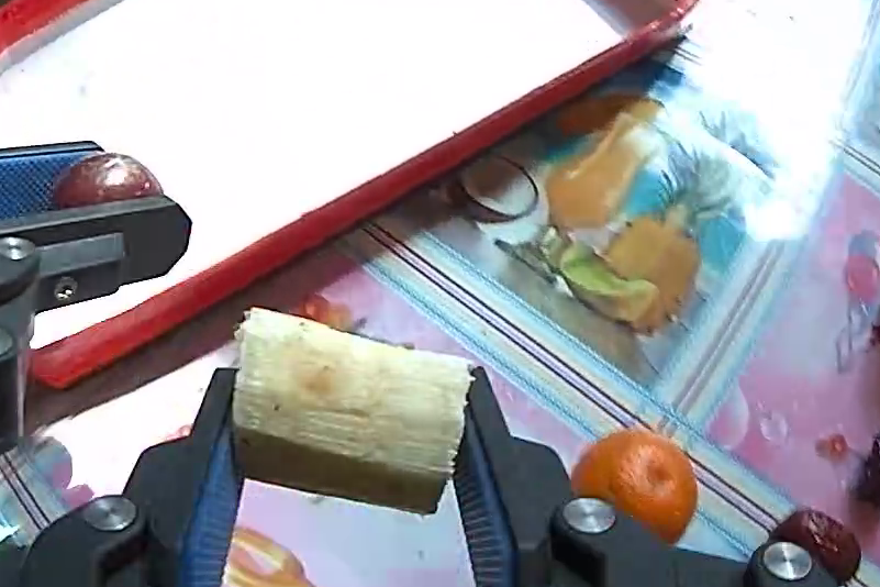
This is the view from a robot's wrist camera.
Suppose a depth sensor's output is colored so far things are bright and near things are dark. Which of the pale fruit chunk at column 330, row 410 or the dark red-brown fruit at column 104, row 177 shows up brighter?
the dark red-brown fruit
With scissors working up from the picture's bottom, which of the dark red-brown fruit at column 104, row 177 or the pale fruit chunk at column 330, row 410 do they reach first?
the pale fruit chunk
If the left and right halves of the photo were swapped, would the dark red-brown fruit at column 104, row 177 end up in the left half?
no
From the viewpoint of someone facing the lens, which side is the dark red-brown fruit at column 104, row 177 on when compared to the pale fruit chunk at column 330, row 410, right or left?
right
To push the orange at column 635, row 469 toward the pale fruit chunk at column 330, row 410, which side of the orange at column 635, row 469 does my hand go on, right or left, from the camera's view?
right
